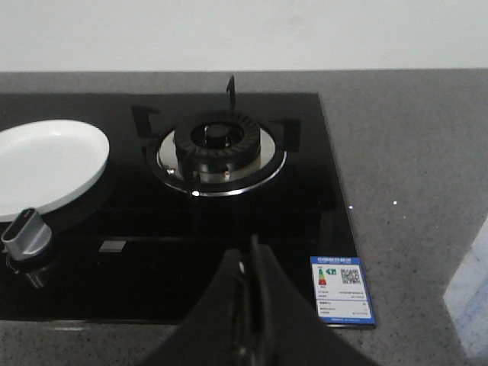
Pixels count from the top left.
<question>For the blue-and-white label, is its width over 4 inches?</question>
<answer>no</answer>
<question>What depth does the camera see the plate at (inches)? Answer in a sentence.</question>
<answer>The plate lies at roughly 18.4 inches from the camera.</answer>
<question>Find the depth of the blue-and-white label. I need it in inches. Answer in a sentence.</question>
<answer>Judging by eye, the blue-and-white label is 13.0 inches from the camera.</answer>
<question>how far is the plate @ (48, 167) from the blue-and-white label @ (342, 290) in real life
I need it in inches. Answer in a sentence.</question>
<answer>The plate lies at a distance from the blue-and-white label of about 14.6 inches.</answer>
